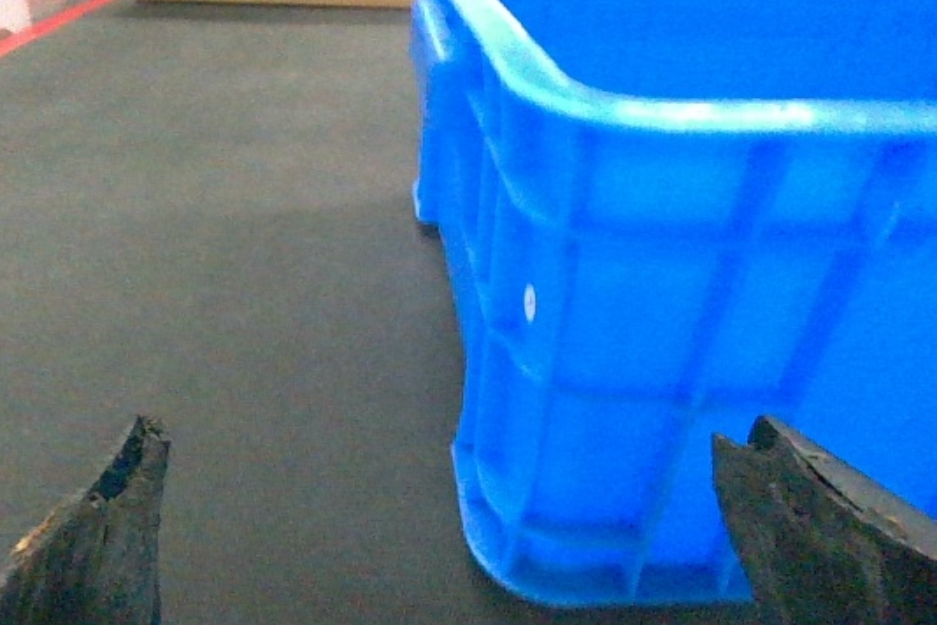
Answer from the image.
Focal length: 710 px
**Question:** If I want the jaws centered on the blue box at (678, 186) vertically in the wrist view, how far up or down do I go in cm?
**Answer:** up: 1.4 centimeters

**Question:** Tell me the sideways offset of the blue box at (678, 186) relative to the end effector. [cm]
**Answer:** right: 5.1 centimeters

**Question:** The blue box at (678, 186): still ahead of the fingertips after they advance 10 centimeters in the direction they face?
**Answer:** nope

